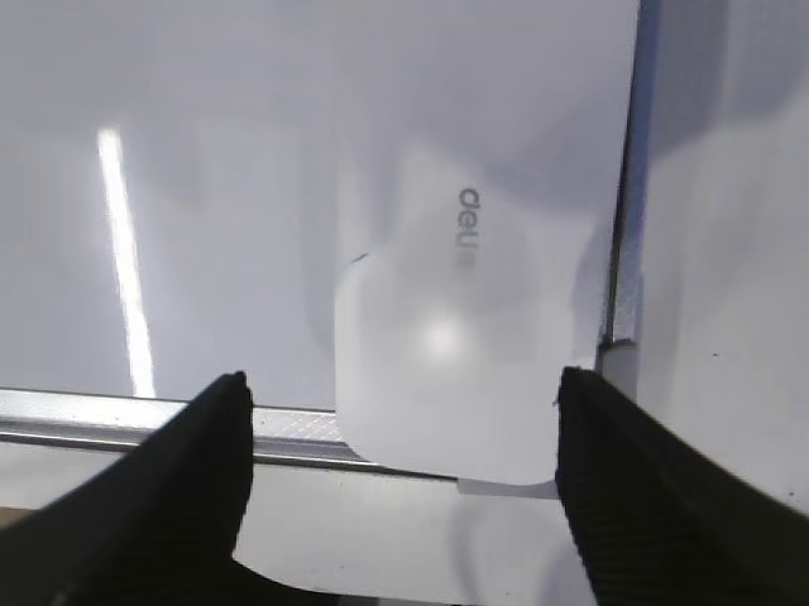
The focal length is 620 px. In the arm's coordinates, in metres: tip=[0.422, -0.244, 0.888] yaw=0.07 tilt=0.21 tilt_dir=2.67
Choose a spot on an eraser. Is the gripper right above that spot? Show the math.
Eraser: pixel (460, 327)
Going straight down, the gripper lands at: (421, 346)
Offset right in the picture ≈ 0.009 m
Offset up in the picture ≈ 0.005 m
Picture right, in the arm's axes = (cos(yaw), sin(yaw)) = (cos(0.07), sin(0.07)) = (0.998, 0.070)
Picture up, in the arm's axes = (-sin(yaw), cos(yaw)) = (-0.070, 0.998)
Move = offset right × picture right + offset up × picture up = 0.009 × (0.998, 0.070) + 0.005 × (-0.070, 0.998) = (0.009, 0.006) m
New position = tip + move = (0.422, -0.244) + (0.009, 0.006) = (0.431, -0.238) m
Length of the move = √(0.009² + 0.006²) = 0.011 m
Lined up (within 0.02 m)? 0.011 < 0.02, so yes
